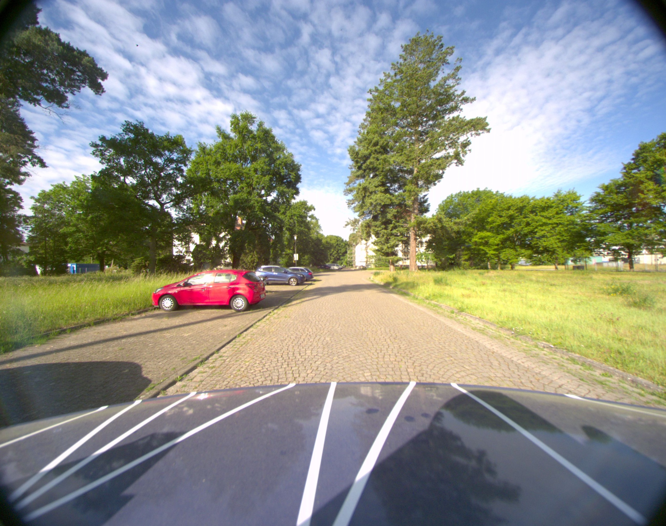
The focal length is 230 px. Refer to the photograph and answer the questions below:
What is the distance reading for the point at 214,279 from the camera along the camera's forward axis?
27.5 feet

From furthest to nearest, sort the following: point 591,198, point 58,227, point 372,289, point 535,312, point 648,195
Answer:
point 58,227 > point 591,198 > point 648,195 > point 372,289 > point 535,312

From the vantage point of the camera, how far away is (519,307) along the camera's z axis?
7923 mm

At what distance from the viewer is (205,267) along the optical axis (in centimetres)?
5292

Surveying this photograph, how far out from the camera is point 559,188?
28.7 metres

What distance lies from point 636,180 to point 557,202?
1126 centimetres

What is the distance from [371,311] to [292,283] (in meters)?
11.3

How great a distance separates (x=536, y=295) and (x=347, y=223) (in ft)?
88.5

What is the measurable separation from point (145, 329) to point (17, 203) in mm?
52494

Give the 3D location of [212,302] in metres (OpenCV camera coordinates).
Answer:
(-4.23, 1.27, 8.15)

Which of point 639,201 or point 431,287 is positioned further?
point 639,201

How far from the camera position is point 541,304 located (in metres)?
8.57

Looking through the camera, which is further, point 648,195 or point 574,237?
point 574,237

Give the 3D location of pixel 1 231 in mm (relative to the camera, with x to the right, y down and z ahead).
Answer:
(-47732, -4854, 33567)

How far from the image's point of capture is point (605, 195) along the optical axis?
2236 cm

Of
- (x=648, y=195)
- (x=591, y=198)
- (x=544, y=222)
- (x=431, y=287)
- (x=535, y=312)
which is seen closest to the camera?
(x=535, y=312)

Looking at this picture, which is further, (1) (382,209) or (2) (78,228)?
(2) (78,228)

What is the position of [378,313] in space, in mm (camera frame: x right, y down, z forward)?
(1461, 1596, 7761)

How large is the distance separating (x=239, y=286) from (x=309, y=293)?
627 centimetres

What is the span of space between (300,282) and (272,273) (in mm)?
2284

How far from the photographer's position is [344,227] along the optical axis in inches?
1398

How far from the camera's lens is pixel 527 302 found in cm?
901

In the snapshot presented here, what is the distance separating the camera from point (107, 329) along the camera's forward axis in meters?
6.49
